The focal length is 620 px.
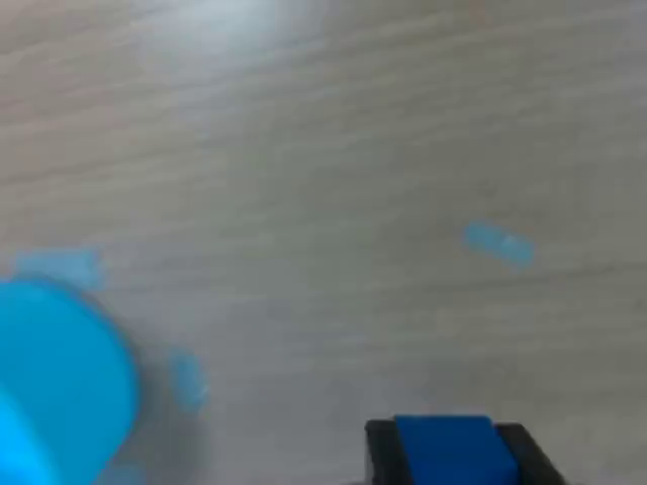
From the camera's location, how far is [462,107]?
19.5 cm

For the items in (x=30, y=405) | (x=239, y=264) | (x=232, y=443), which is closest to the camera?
(x=30, y=405)

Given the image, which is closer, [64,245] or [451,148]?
[451,148]

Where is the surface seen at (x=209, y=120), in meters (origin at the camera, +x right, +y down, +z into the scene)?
(-0.038, -0.041, 0.207)

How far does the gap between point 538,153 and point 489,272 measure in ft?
0.137

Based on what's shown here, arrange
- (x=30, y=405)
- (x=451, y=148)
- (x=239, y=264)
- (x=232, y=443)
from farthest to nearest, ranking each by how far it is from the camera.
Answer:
(x=232, y=443)
(x=239, y=264)
(x=451, y=148)
(x=30, y=405)

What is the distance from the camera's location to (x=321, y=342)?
0.224 metres

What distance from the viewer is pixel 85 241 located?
0.226 metres

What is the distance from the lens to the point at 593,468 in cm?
22.3

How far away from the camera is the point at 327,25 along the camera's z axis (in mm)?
194

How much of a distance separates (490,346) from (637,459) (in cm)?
6.6

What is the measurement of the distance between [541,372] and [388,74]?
0.114m

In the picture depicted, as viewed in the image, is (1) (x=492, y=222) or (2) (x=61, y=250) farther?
(2) (x=61, y=250)

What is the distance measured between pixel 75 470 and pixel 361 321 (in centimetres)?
10.2

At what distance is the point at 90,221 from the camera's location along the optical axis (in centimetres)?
22.3

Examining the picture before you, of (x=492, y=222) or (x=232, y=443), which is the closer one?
(x=492, y=222)

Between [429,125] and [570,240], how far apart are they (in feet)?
0.195

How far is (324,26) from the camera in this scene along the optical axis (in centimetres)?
19.4

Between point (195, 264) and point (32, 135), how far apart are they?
0.071m

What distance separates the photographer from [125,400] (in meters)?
0.227

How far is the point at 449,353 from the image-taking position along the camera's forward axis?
21.8cm

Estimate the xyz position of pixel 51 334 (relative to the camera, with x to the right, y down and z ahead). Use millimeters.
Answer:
(-89, 30, 204)

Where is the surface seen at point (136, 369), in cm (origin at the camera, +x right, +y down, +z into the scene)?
(-7.1, 4.8, 23.7)
